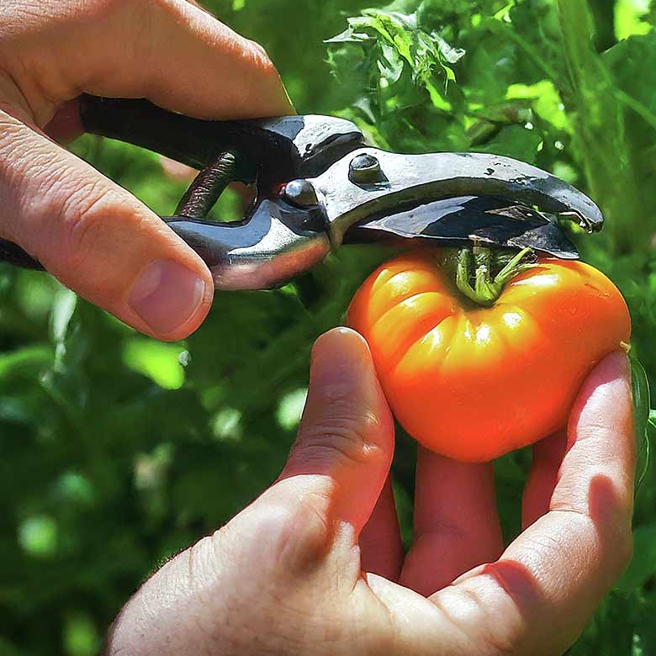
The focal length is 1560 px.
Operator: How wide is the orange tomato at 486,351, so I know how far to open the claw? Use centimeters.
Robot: 6.1 cm
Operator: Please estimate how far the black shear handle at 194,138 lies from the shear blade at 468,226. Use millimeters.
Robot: 85 mm
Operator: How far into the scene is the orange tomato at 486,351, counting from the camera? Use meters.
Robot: 0.371 m
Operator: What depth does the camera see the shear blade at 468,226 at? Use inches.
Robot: 15.1 in
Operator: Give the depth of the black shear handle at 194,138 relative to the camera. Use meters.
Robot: 0.420 m
